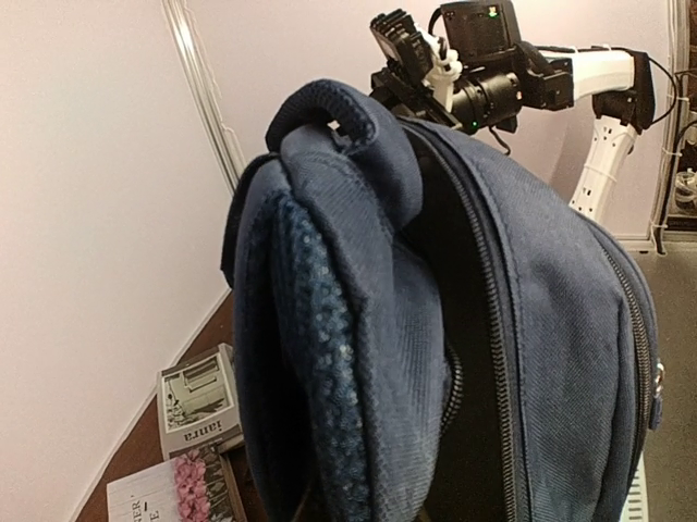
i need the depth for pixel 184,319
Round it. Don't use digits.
seventy-six centimetres

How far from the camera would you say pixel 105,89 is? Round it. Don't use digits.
fifty-five centimetres

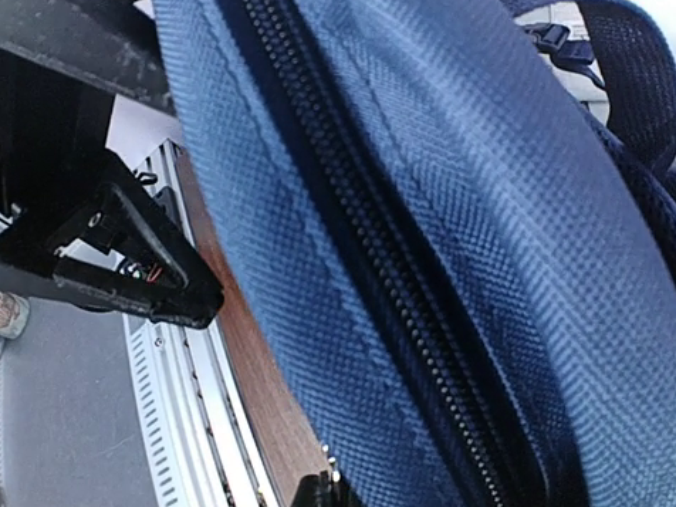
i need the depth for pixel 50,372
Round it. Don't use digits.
fifty-eight centimetres

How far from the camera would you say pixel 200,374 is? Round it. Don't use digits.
forty-four centimetres

